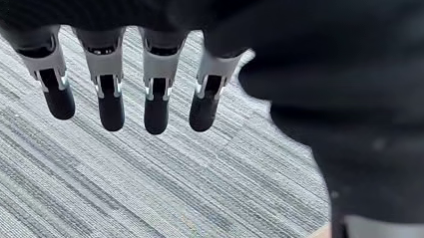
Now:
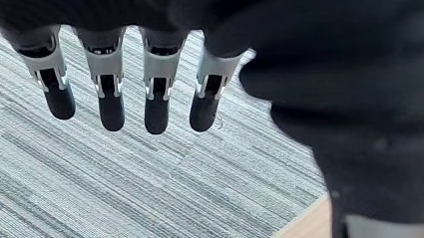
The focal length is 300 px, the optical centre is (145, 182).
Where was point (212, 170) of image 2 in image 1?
[262, 154]
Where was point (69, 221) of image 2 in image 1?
[114, 193]
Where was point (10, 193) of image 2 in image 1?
[59, 161]
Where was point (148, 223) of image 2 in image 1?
[192, 201]
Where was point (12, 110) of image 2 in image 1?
hidden
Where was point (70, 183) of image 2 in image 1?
[116, 156]
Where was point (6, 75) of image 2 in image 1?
hidden
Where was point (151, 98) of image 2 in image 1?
on the gripper
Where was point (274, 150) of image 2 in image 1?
hidden
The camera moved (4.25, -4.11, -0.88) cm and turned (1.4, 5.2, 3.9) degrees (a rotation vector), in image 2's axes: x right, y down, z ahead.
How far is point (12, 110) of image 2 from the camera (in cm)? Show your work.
In image 1: hidden, so can't triangulate
Depth ≈ 81.9 cm
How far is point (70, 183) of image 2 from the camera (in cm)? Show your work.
In image 1: (116, 156)
Lens distortion: small
With the camera's turn undone = (116, 156) rotated by (-1.4, -5.2, -3.9) degrees = (87, 166)
Disparity in x = 87 - 70 = 17 px
Pixels from centre = 87 - 145 = -58 px
Depth = (focal length * move right - pixels from centre * move ahead) / disparity = (300 * 4.25 - (-58) * (-0.88)) / 17 = (1275 - 51.04) / 17 = 1223.96 / 17 = 72.0 cm
